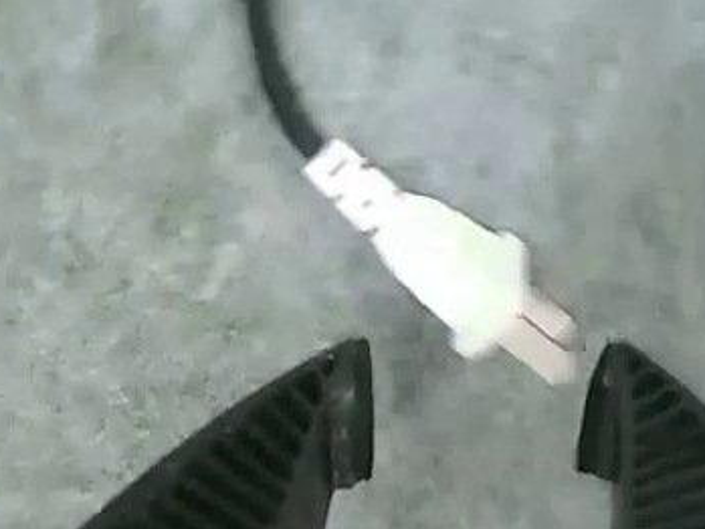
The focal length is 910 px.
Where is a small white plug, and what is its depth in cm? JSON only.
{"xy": [461, 269], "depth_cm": 16.4}
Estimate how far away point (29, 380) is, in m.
0.149
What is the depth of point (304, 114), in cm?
14.7
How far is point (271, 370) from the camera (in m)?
0.161
